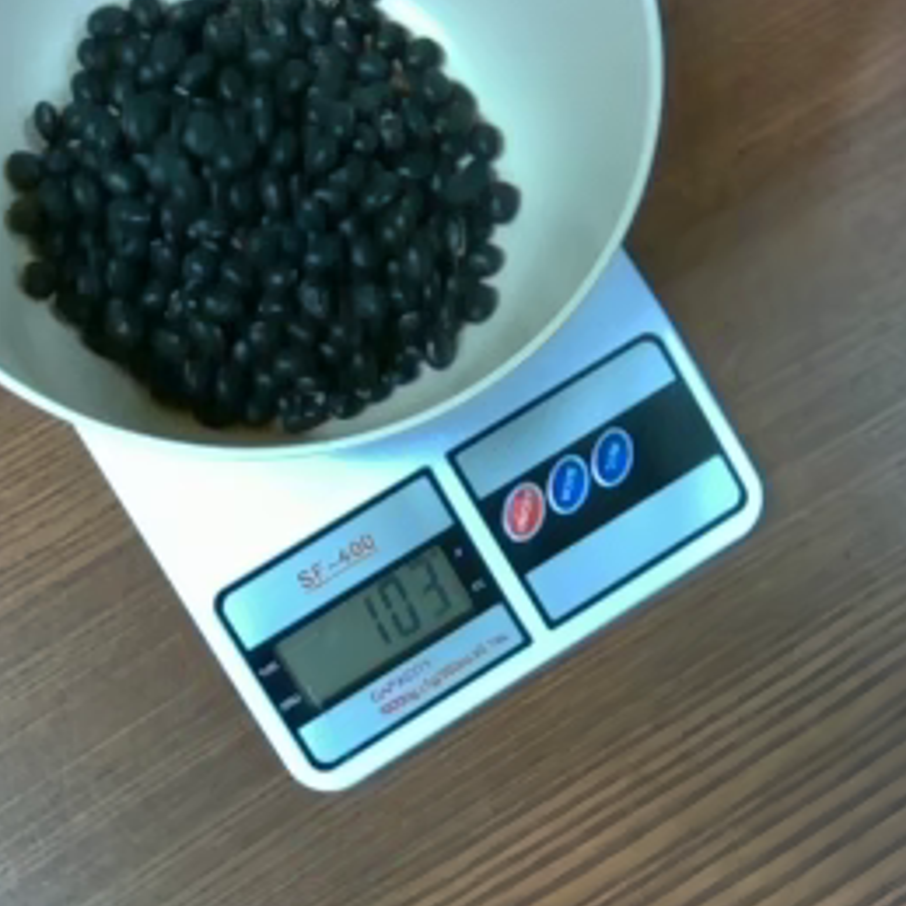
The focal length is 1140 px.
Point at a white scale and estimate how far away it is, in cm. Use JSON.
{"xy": [397, 568], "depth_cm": 30.5}
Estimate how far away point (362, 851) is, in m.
0.32
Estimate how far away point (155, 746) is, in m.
0.32
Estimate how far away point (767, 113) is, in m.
0.34
